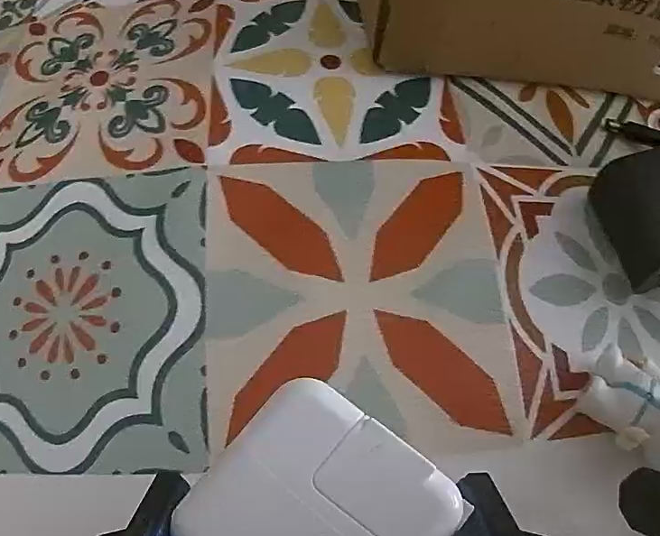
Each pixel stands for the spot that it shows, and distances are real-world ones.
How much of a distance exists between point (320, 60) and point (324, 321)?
11.0 centimetres

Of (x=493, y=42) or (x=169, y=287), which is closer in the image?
(x=169, y=287)

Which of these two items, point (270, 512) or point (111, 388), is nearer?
point (270, 512)

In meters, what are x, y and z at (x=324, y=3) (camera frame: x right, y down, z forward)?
(-0.002, -0.119, 0.229)

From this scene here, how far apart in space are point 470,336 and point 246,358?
68mm

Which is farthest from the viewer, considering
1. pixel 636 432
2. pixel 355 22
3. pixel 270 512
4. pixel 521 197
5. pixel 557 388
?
pixel 355 22

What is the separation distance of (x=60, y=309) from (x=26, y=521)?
0.067m

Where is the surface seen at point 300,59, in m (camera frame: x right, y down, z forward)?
(-0.011, -0.084, 0.211)

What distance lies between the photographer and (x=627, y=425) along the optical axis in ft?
0.467

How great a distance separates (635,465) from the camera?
0.497ft

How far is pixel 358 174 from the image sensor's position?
188 millimetres

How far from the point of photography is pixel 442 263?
0.176 metres

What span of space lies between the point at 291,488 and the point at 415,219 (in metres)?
0.110

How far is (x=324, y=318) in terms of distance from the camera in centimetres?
16.5

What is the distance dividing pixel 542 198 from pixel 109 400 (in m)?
0.160

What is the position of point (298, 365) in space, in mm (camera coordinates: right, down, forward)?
(-9, 28, 159)

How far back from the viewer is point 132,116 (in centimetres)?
19.5

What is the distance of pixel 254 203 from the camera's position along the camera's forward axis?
18.1 centimetres

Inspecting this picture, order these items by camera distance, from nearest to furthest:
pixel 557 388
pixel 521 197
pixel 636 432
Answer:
pixel 636 432 → pixel 557 388 → pixel 521 197

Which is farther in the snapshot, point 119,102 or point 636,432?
point 119,102

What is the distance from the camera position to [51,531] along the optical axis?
13.2 cm

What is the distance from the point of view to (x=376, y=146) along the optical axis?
194 millimetres

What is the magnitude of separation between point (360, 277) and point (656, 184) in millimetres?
107
